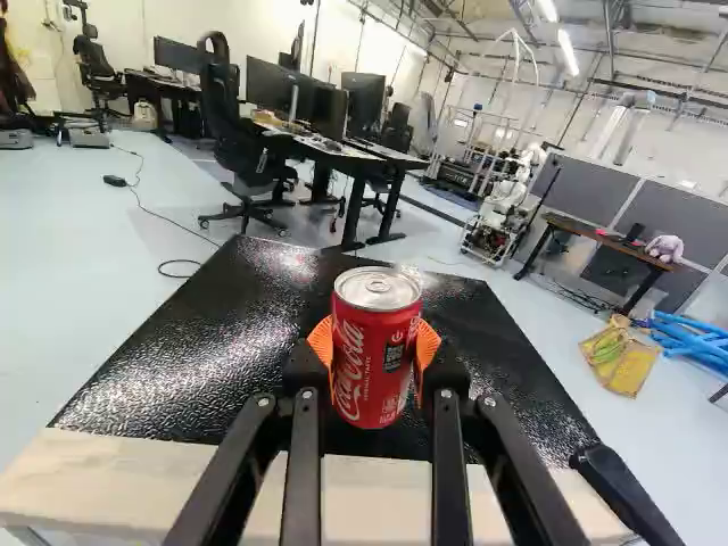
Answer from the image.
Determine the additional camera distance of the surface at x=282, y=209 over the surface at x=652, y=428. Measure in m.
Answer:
1.39
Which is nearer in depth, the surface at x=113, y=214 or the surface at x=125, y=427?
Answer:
surface at x=125, y=427
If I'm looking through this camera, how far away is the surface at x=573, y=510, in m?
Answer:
0.21
